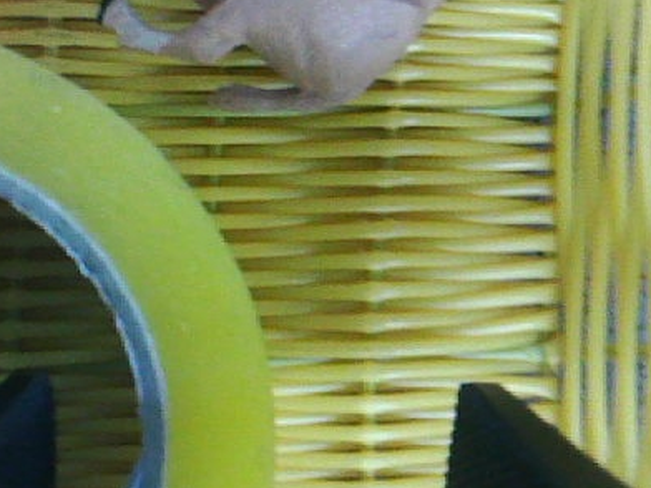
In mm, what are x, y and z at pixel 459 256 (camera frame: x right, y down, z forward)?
(27, 3, 168)

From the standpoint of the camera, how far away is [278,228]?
0.162m

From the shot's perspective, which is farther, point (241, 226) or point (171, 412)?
point (241, 226)

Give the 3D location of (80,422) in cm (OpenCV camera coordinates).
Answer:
(-4.8, 3.5, 15.6)

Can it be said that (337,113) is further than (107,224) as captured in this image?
Yes

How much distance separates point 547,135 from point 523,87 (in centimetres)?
1.1

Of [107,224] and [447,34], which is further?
[447,34]

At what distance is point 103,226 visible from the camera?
108mm

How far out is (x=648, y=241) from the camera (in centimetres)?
15.6

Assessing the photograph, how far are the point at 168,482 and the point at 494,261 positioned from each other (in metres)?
0.086

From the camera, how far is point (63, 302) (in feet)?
0.508

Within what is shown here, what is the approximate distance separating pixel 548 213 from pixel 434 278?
0.027m

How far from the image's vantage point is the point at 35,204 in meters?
0.108

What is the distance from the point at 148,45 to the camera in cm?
15.5

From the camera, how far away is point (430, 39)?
0.165m

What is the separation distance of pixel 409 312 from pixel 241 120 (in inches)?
2.01

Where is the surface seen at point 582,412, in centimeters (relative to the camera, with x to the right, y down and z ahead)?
(5.0, 3.3, 16.5)

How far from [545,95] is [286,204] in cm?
5.7

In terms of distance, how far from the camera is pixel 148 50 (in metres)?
0.155

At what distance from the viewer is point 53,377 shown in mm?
155

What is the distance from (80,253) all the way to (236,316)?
0.076 feet
